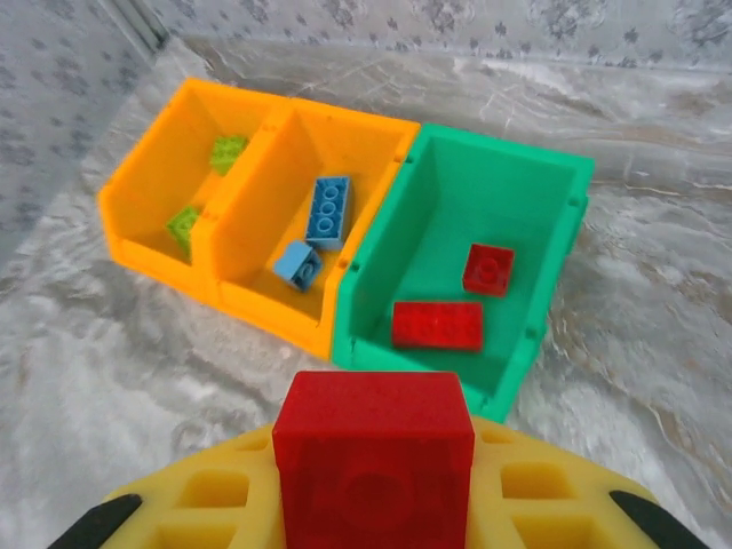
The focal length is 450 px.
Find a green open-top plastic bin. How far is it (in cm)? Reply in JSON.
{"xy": [466, 188], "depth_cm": 34.6}
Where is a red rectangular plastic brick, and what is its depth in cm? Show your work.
Position in the image: (440, 325)
Endpoints: (392, 326), (482, 326)
Size in pixels = 482 - 392 = 90 px
Real size ~ 6.3 cm
Depth = focal length * real size / size in pixels = 450 * 6.3 / 90 = 31.5 cm
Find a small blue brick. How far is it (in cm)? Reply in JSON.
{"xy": [328, 222], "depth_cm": 37.8}
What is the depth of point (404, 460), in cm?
6.5
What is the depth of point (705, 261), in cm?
31.4
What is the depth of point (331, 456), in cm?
6.5
